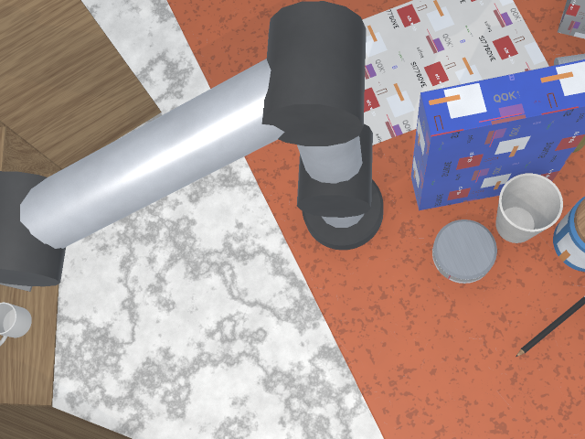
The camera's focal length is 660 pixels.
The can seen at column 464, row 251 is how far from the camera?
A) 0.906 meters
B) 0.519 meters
A
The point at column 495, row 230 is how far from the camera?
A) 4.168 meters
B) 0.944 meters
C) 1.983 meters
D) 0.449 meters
B
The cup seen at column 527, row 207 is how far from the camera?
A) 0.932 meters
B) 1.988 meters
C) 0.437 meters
A
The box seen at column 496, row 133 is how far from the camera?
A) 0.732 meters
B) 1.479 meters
A
